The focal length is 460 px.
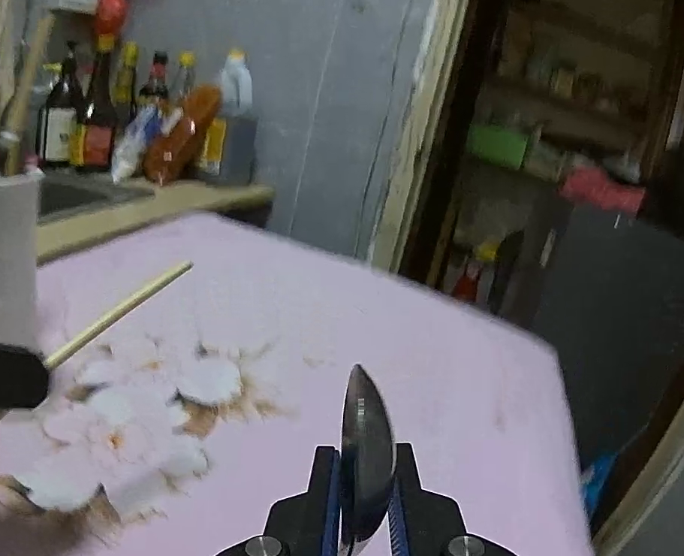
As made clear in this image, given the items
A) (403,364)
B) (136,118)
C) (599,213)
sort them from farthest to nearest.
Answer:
(599,213) > (136,118) > (403,364)

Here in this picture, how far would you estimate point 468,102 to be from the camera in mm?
1628

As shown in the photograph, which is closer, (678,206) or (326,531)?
(326,531)

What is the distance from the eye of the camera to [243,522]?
18.3 cm

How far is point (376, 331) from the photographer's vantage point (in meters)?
0.385

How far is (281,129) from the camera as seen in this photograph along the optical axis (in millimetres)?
830

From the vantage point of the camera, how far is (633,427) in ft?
3.533

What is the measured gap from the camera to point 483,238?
1.981m

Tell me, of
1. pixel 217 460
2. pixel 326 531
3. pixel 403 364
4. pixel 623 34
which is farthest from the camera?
pixel 623 34

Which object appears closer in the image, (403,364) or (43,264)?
(403,364)

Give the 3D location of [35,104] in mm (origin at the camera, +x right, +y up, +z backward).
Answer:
(-632, 384, -758)

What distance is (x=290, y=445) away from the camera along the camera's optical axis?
0.786 ft

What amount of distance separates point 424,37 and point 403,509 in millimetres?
790

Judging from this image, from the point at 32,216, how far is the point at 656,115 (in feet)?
6.987

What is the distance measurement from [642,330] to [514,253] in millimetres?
673

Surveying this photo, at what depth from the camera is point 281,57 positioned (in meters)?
0.791

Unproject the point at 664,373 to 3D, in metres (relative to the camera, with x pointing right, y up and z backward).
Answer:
(0.883, -0.234, -1.021)

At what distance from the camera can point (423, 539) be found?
7.7cm

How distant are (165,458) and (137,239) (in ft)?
1.095

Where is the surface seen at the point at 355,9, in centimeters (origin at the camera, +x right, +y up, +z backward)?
(2.0, 48.4, -72.7)

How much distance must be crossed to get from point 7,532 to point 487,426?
28.9 centimetres

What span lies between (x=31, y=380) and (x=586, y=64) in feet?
7.112
